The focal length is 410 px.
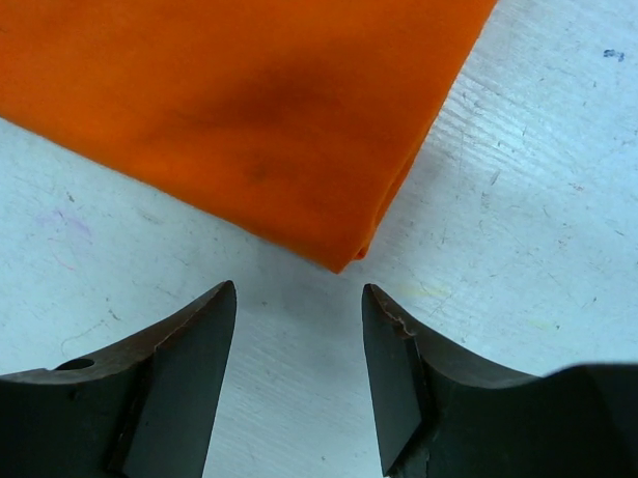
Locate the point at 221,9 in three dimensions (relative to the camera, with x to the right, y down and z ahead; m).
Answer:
(-0.033, -0.077, 0.138)

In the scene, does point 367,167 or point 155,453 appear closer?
point 155,453

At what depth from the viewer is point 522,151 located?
0.15 m

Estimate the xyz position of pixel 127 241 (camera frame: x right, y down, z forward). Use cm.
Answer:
(-8.5, 0.1, 17.9)

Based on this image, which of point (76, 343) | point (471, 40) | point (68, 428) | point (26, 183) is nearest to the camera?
point (68, 428)

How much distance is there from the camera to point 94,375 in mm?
63

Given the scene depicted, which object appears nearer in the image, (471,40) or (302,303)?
(471,40)

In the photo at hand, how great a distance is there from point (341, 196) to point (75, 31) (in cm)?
11.4

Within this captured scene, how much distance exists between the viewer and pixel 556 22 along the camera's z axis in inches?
5.45

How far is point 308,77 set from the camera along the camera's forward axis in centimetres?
14.0

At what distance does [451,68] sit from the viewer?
13.6 centimetres

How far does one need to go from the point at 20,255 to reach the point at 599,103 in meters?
0.25

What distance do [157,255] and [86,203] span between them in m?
0.04

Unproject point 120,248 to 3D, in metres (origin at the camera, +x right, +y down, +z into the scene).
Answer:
(-0.089, 0.004, 0.180)

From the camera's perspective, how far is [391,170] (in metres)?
0.15

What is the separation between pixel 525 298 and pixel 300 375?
4.08 inches

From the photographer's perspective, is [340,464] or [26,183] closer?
[26,183]

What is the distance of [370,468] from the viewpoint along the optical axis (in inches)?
7.76

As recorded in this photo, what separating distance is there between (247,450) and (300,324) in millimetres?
79

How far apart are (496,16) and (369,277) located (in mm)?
105

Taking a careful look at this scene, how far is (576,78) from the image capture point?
142 millimetres

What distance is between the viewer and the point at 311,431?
0.641 feet

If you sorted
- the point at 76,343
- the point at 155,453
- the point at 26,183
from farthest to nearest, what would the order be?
1. the point at 76,343
2. the point at 26,183
3. the point at 155,453
